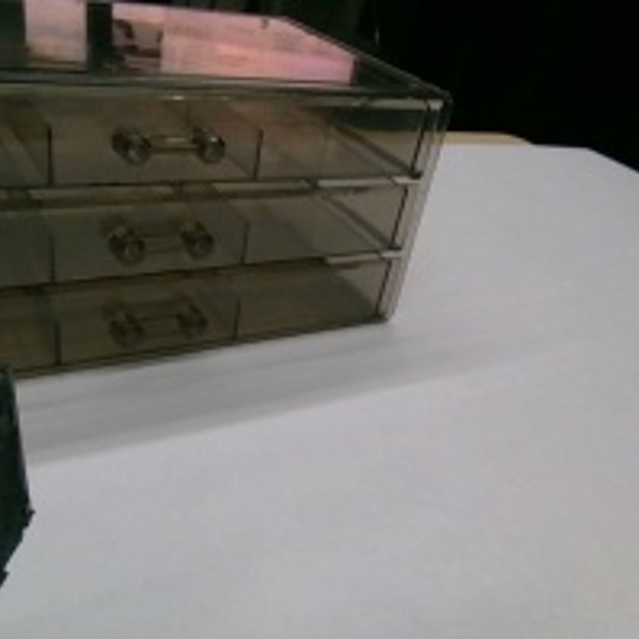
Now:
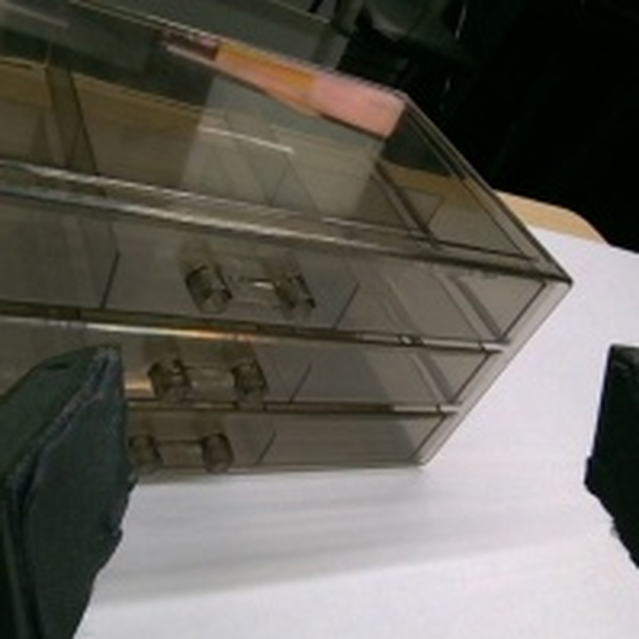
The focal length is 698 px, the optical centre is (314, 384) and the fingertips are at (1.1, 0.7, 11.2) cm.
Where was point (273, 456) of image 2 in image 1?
[245, 327]
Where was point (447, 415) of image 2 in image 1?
[392, 262]
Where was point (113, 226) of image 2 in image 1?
[38, 98]
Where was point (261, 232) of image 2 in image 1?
[158, 84]
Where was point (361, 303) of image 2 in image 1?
[270, 148]
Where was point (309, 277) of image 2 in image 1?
[215, 127]
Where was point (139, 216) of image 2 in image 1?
[56, 84]
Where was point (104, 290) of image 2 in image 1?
[47, 165]
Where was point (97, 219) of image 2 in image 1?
[23, 94]
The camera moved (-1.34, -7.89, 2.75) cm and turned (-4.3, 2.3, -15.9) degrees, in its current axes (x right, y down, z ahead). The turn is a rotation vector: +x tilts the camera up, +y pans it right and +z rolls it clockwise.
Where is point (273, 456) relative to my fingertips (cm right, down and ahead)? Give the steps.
In image 1: (245, 327)
Lens distortion: small
Without the rotation = (245, 327) rotated by (4.3, -2.3, 15.9) degrees = (242, 253)
Shift in y = 253 - 456 = -203 px
Pixels from centre = 253 - 384 = -131 px
Depth = (focal length × move down - pixels from centre × move ahead) / shift = (698 × (-7.89) - (-131) × 2.75) / (-203) = (-5507.22 - (-360.25)) / (-203) = -5146.97 / (-203) = 25.4 cm
Right of the camera = (x - centre x) × depth / focal length = (273 - 314) × 25.4 / 698 = -1.5 cm
Down from the camera = (y - centre y) × depth / focal length = (456 - 384) × 25.4 / 698 = 2.6 cm
Offset = (right, down, depth) - fingertips = (-1.5, 2.6, 25.4) - (1.1, 0.7, 11.2) = (-2.6, 1.9, 14.2) cm
Between the fingers? no
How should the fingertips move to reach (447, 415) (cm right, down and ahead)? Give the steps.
In image 1: (392, 262)
Lens distortion: small
Without the rotation = (392, 262) rotated by (4.3, -2.3, 15.9) degrees = (403, 231)
Shift in y = 231 - 415 = -184 px
Pixels from centre = 231 - 384 = -153 px
Depth = (focal length × move down - pixels from centre × move ahead) / shift = (698 × (-7.89) - (-153) × 2.75) / (-184) = (-5507.22 - (-420.75)) / (-184) = -5086.47 / (-184) = 27.6 cm
Right of the camera = (x - centre x) × depth / focal length = (447 - 314) × 27.6 / 698 = 5.3 cm
Down from the camera = (y - centre y) × depth / focal length = (415 - 384) × 27.6 / 698 = 1.2 cm
Offset = (right, down, depth) - fingertips = (5.3, 1.2, 27.6) - (1.1, 0.7, 11.2) = (4.2, 0.5, 16.4) cm
Between the fingers? no
